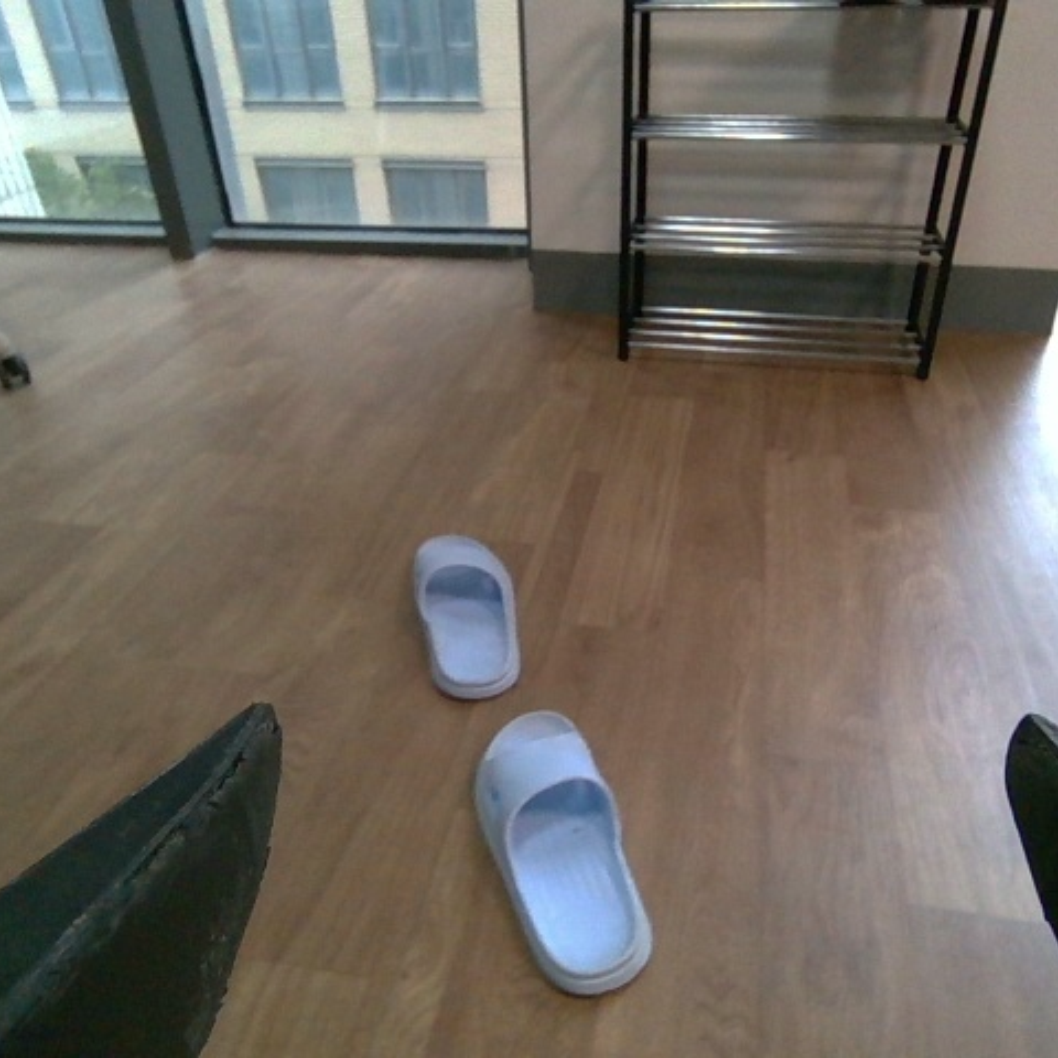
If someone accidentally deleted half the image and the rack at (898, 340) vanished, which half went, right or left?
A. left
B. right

B

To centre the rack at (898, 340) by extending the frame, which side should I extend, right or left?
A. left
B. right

B

